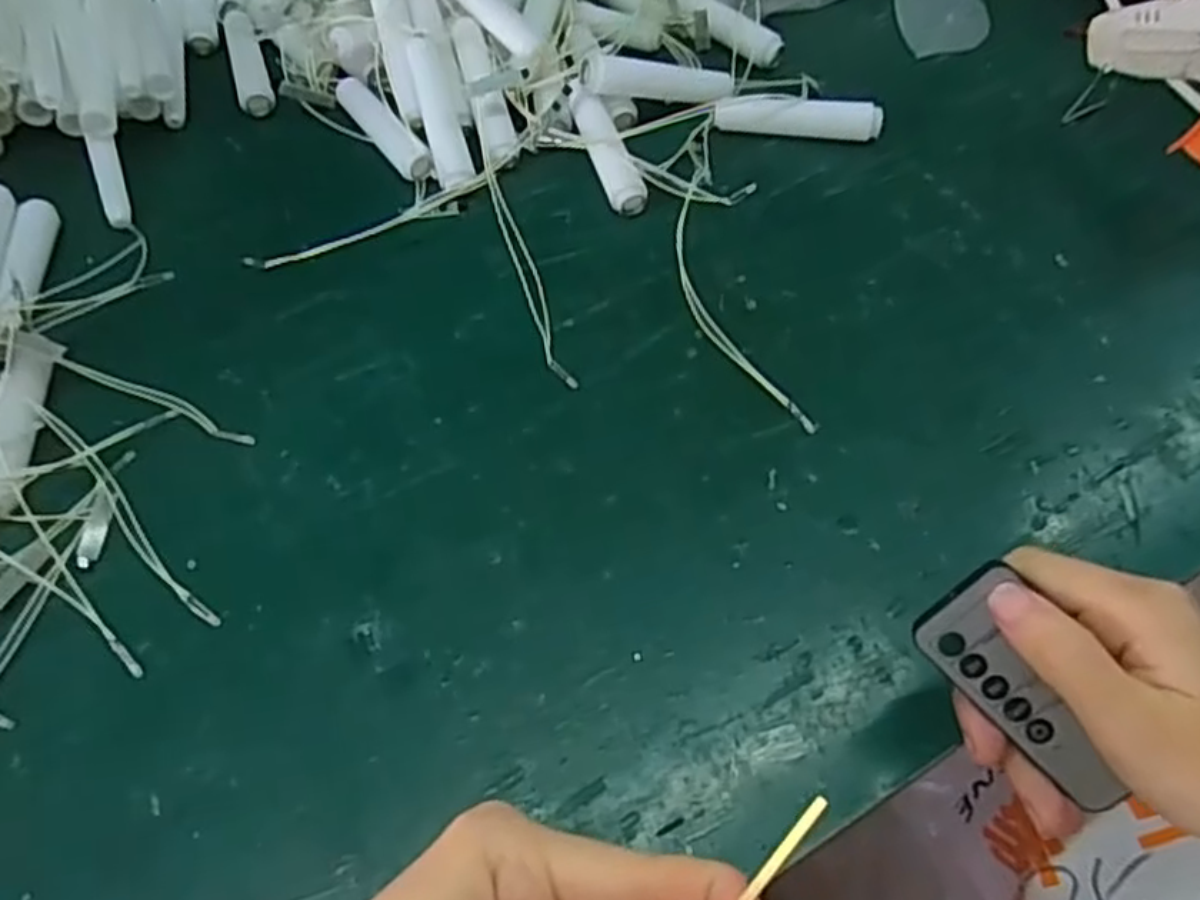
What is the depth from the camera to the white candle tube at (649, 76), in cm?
51.2
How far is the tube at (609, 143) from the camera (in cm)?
49.1
